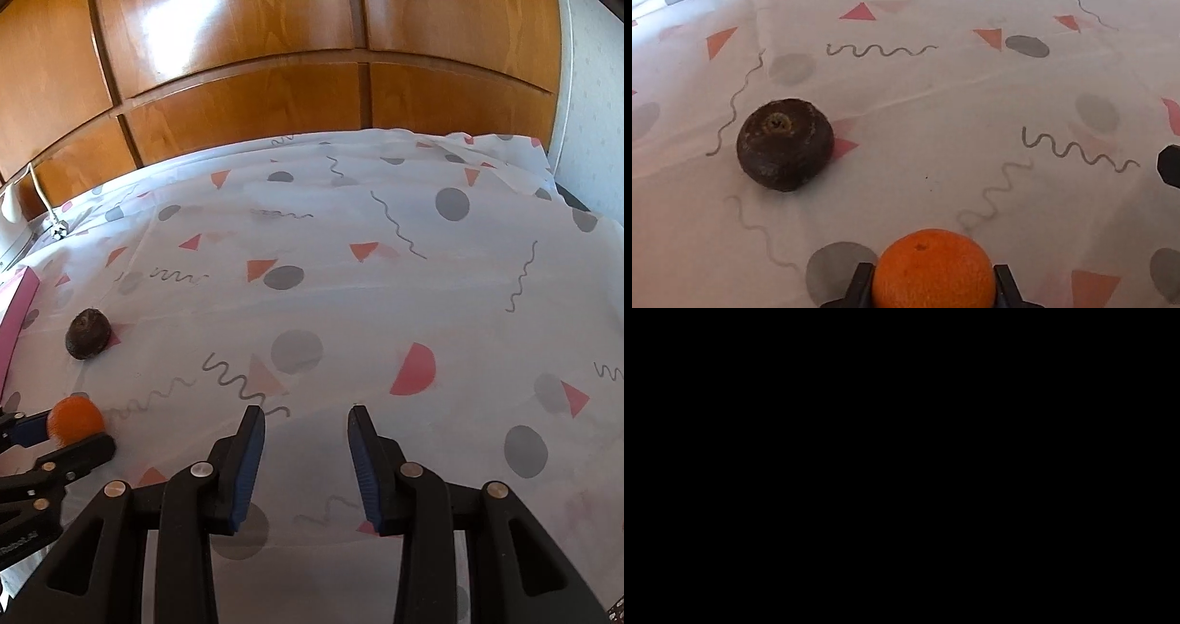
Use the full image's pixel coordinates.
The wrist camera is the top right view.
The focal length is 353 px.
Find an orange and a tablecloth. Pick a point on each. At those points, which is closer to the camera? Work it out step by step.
Orange: pixel (932, 288), depth ≈ 9.5 cm
Tablecloth: pixel (991, 102), depth ≈ 18.8 cm
Compare the depths: 9.5 < 18.8
Closer to the camera: orange
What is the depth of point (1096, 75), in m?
0.21
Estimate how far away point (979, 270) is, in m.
0.10
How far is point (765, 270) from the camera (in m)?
0.12
